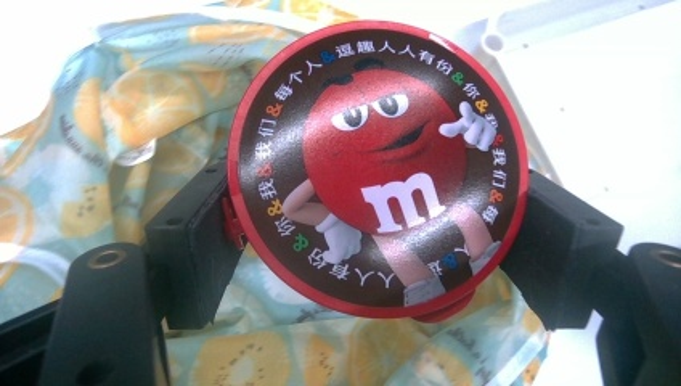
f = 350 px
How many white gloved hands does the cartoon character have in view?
Two gloved hands

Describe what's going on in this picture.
A black two-fingered gripper has its jaws on either side of a round container with a red rim and a dark lid. The lid shows a red cartoon candy character with a white letter m, ringed by Chinese writing and colourful ampersands. Behind it are a light blue cloth or bag with a yellow fruit print and a bright white surface.

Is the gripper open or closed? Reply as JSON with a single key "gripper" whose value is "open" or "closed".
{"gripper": "open"}

Based on this photo, what's the distance between the surface at <76, 197> and the round red tin at <378, 164> in inches? Number only.
5.6

